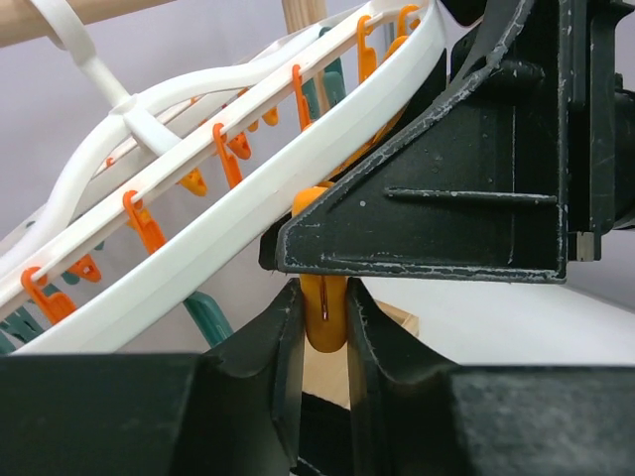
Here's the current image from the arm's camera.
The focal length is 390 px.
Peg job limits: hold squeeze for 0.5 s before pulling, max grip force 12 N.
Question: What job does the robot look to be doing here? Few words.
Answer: Handling a clothes peg on a hanging dryer

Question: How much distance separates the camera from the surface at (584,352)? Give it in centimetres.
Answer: It's 59.6 cm away.

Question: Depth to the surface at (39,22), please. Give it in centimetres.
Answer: Estimated at 24.2 cm.

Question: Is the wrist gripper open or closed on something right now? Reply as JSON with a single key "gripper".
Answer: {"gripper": "closed on something"}

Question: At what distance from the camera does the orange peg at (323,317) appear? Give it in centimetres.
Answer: Maybe 12.7 cm.

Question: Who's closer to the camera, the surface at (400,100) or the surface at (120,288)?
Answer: The surface at (120,288) is closest.

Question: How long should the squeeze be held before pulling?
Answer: 0.5 s

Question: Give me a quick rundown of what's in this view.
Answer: A white plastic hanging dryer with orange and green pegs runs diagonally across the view. Black gripper parts come in from the right and the bottom, with an orange peg held between the lower fingers. Behind it are a plain pale wall, a white surface and some light wood-coloured pieces.

